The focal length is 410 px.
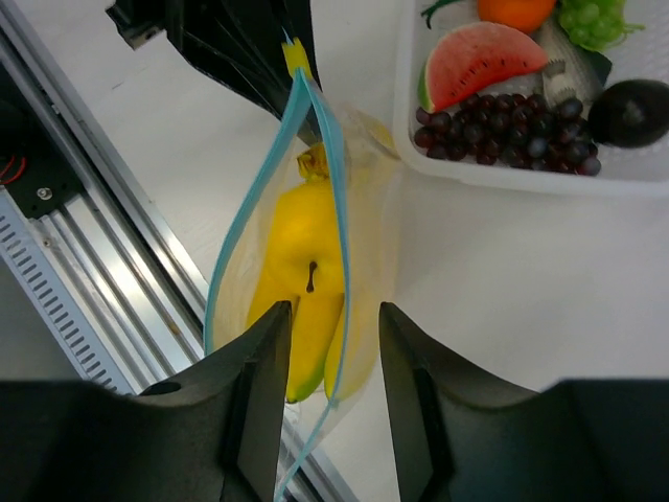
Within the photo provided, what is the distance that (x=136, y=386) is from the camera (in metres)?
0.443

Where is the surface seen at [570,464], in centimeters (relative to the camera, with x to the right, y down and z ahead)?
(1.9, 1.7, 3.4)

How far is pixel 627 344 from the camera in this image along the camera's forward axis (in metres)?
0.439

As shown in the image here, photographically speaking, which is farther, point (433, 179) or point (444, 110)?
point (433, 179)

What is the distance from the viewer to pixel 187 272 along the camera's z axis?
0.450m

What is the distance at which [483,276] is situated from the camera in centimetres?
44.5

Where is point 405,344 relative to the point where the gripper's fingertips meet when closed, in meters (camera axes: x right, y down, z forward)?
(0.018, 0.002, -0.049)

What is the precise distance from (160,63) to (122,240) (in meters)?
0.206

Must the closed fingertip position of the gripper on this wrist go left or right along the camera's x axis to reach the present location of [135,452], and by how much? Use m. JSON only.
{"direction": "left", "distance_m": 0.019}

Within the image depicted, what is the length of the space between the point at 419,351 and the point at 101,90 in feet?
1.683

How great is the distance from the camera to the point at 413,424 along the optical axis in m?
0.082

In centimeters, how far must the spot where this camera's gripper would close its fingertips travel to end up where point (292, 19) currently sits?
11.9

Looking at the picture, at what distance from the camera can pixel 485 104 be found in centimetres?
40.7

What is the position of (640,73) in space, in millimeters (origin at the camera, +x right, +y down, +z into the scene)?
(297, -179, 399)

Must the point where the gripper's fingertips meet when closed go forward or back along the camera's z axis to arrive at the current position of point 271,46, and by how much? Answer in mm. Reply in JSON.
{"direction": "forward", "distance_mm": 20}

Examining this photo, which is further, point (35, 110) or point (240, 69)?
point (35, 110)

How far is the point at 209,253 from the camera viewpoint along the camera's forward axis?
1.479ft

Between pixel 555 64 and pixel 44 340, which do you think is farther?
pixel 44 340

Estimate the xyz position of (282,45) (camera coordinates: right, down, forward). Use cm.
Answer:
(-2.4, -8.9, 17.2)

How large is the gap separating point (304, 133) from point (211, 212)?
0.905 feet

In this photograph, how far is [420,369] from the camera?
84 mm

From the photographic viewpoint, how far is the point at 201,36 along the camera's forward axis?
0.182m

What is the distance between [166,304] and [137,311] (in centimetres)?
3.3

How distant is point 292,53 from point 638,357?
0.476m

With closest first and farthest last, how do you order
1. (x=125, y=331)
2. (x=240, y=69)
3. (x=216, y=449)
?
1. (x=216, y=449)
2. (x=240, y=69)
3. (x=125, y=331)

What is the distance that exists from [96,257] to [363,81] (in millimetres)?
357

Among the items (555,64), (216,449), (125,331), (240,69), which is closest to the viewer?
(216,449)
